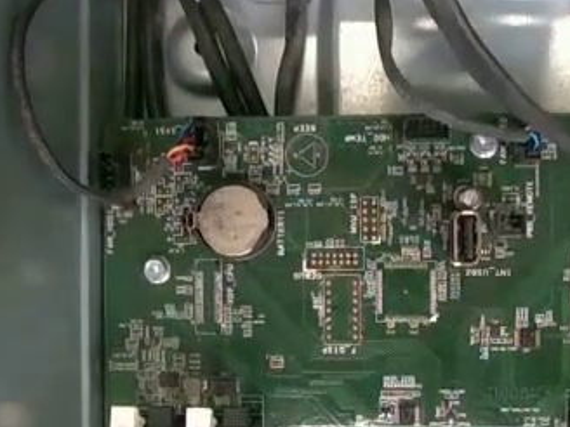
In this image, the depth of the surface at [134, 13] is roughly 22 cm.
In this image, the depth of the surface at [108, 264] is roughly 21 cm.
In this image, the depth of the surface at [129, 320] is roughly 21 cm.
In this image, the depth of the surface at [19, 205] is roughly 17 cm.
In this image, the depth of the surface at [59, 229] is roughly 19 cm.
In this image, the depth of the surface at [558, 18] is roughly 20 cm.
